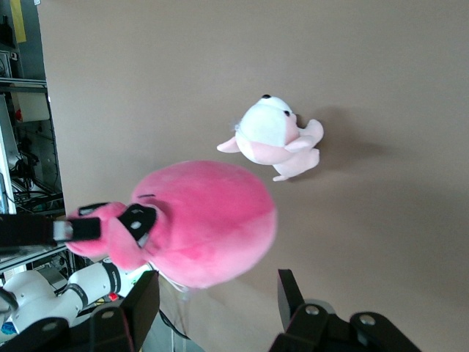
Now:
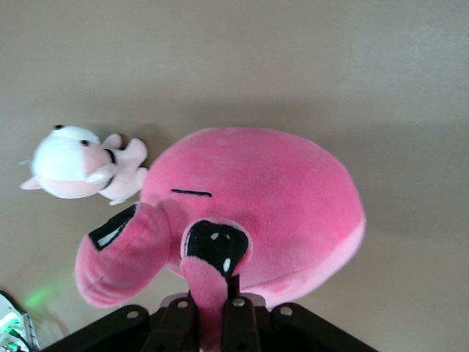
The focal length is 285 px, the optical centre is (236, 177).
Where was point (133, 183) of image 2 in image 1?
[306, 162]
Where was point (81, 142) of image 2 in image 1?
[284, 112]
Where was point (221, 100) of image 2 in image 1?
[426, 87]
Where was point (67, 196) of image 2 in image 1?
[260, 161]
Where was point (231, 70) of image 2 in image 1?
[448, 55]
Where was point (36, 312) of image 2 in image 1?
hidden
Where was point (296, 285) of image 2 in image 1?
moved
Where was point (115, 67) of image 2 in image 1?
[308, 50]
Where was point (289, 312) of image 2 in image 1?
on the gripper
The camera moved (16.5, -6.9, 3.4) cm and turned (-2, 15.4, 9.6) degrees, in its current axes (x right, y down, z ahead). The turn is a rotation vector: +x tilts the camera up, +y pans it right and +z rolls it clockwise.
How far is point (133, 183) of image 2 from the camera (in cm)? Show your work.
In image 1: (306, 162)
Lens distortion: small
Without the rotation = (306, 162) rotated by (2, -15.4, -9.6) degrees = (224, 148)
Parallax in x = 224 - 133 = 91 px
Pixels from centre = 224 - 236 = -12 px
Depth = (focal length × move right - pixels from centre × move ahead) / parallax = (285 × 16.5 - (-12) × 3.4) / 91 = (4702.5 - (-40.8)) / 91 = 4743.3 / 91 = 52.1 cm
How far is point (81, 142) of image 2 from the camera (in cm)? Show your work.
In image 1: (284, 112)
Lens distortion: small
Without the rotation = (284, 112) rotated by (2, -15.4, -9.6) degrees = (195, 101)
Parallax in x = 195 - 81 = 114 px
Pixels from centre = 195 - 236 = -41 px
Depth = (focal length × move right - pixels from centre × move ahead) / parallax = (285 × 16.5 - (-41) × 3.4) / 114 = (4702.5 - (-139.4)) / 114 = 4841.9 / 114 = 42.5 cm
